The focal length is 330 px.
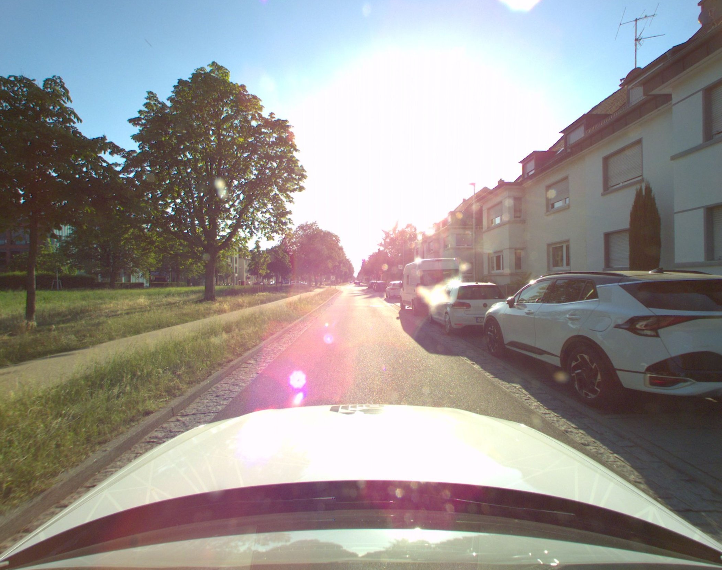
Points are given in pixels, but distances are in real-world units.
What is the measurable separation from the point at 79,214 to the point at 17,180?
161 cm

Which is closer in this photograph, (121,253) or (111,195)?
(111,195)

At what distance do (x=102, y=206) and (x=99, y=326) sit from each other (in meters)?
3.05

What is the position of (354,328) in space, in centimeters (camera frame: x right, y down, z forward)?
(-22, 133, 1029)

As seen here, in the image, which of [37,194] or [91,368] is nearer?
[91,368]

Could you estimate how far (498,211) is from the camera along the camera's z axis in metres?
21.9

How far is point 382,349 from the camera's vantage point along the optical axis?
699 cm

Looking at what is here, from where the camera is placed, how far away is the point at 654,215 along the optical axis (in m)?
10.9

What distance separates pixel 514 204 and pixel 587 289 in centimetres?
1763

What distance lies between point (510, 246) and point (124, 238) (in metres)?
21.3

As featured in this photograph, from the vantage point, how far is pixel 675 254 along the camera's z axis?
975cm

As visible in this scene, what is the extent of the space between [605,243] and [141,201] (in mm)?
16796

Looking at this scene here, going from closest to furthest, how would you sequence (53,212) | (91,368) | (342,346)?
(91,368), (342,346), (53,212)

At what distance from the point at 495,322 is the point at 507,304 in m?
0.52

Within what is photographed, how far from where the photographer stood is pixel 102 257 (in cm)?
4324

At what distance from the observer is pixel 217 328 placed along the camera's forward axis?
25.3 ft

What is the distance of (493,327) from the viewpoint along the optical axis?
22.3 feet

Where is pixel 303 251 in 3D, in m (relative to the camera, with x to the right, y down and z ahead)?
(-9.42, -5.35, 53.83)

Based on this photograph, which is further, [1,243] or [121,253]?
[1,243]

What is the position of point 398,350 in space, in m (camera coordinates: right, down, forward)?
(0.76, 1.35, 7.01)

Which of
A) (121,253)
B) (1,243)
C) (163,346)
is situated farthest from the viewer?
(1,243)

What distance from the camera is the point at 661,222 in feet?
36.8

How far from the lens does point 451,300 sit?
9425 mm
